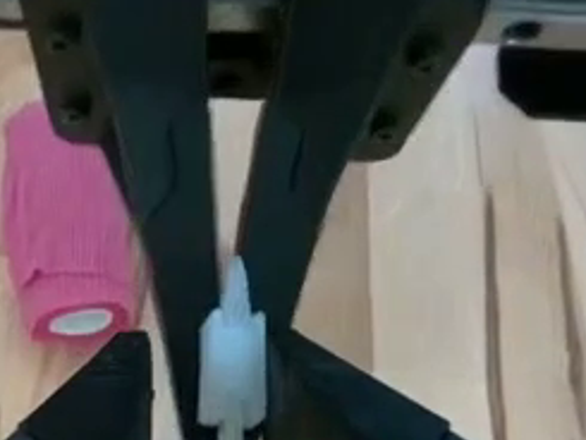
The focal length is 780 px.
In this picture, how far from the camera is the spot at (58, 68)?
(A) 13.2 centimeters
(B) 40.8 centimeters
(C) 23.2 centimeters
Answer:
(A) 13.2 centimeters
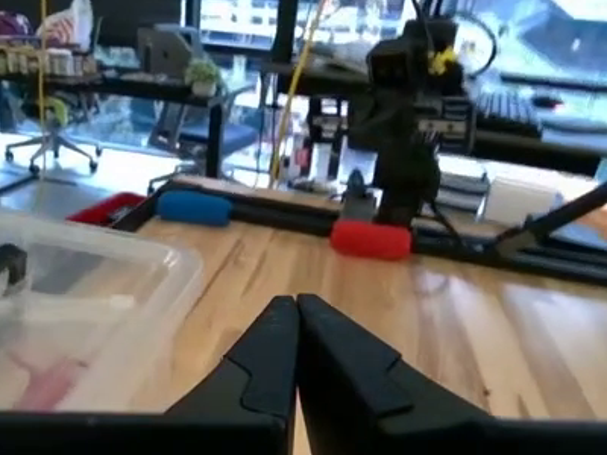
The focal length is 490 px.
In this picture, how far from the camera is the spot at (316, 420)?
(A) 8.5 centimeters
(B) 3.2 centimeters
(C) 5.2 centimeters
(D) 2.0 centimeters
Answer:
(A) 8.5 centimeters
